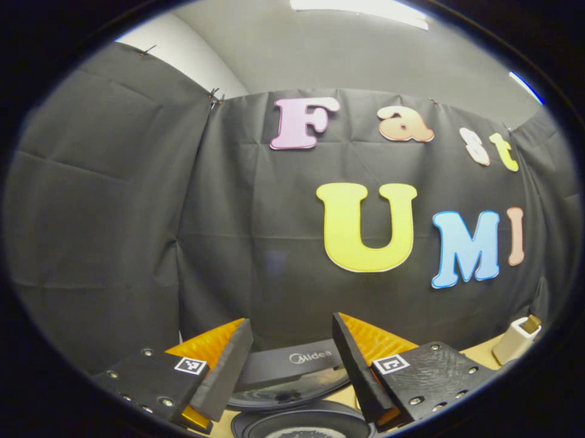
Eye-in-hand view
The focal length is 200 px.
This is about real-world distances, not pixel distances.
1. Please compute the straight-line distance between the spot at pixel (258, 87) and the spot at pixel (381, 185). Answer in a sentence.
The direct distance between the spot at pixel (258, 87) and the spot at pixel (381, 185) works out to 267.1 centimeters.
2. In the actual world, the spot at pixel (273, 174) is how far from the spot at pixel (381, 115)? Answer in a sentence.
The segment joining the spot at pixel (273, 174) and the spot at pixel (381, 115) has a length of 59.2 centimeters.
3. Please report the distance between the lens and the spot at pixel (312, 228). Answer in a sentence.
The camera is separated from the spot at pixel (312, 228) by 63.3 centimeters.
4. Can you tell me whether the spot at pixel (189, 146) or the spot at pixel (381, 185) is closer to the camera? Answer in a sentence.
Of the two, the spot at pixel (189, 146) and the spot at pixel (381, 185), the one nearest the camera is the spot at pixel (381, 185).
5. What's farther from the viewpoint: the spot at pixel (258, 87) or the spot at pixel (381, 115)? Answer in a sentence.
Seen from the camera, of the spot at pixel (258, 87) and the spot at pixel (381, 115) the further one is the spot at pixel (258, 87).
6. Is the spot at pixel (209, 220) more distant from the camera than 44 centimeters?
Yes.
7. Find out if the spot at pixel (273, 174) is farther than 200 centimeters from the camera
No.
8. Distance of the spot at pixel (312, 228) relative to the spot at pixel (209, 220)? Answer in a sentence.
A straight line from the spot at pixel (209, 220) to the spot at pixel (312, 228) would be 38.7 centimeters long.
